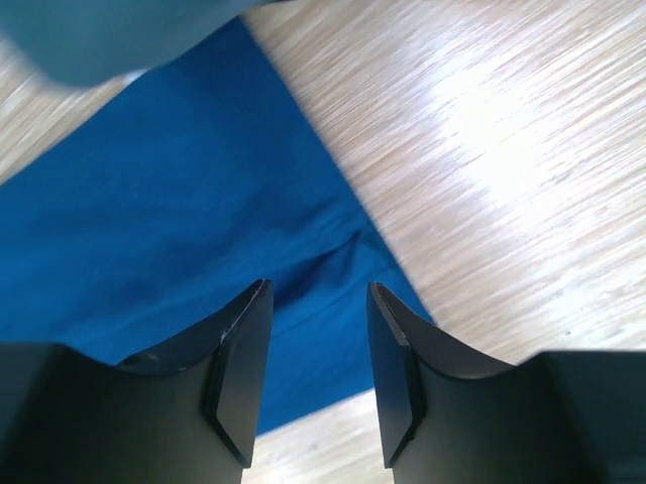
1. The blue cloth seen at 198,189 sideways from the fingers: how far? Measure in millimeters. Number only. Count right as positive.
-66
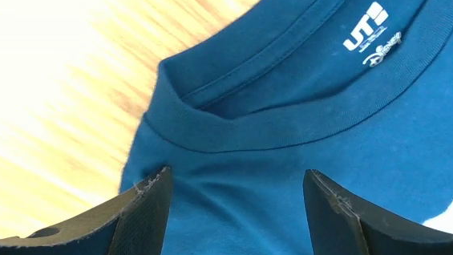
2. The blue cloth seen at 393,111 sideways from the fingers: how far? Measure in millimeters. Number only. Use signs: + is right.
81
